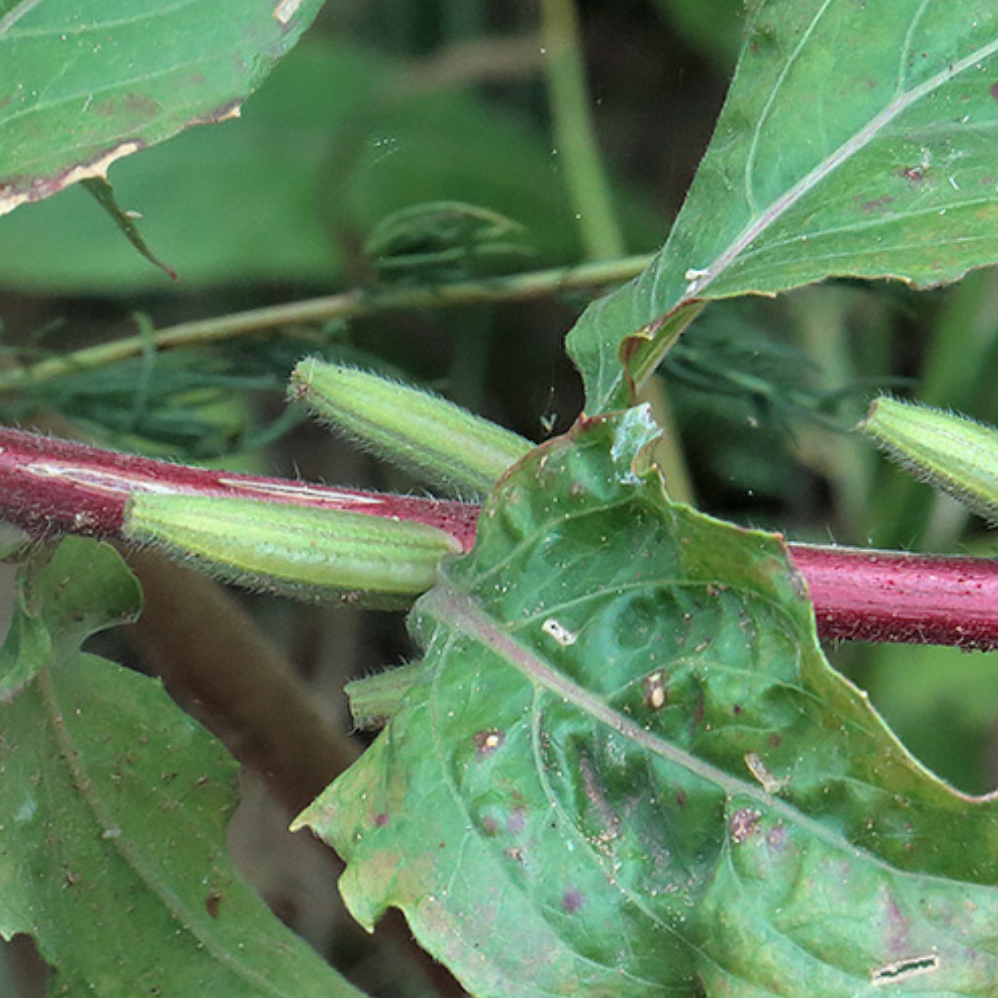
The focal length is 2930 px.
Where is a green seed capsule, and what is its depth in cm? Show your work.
Position in the image: (293, 546)
Opposite edges: (124, 520), (435, 568)
Apparent size = √((435 - 124)² + (568 - 520)²) = 315 px
Actual size ≈ 2.2 cm
Depth = focal length × actual size / apparent size = 2930 × 2.2 / 315 = 20.5 cm
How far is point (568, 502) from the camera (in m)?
0.200
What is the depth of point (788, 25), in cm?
22.5
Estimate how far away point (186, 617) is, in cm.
27.8
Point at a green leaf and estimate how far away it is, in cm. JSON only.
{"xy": [689, 790], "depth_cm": 19.6}
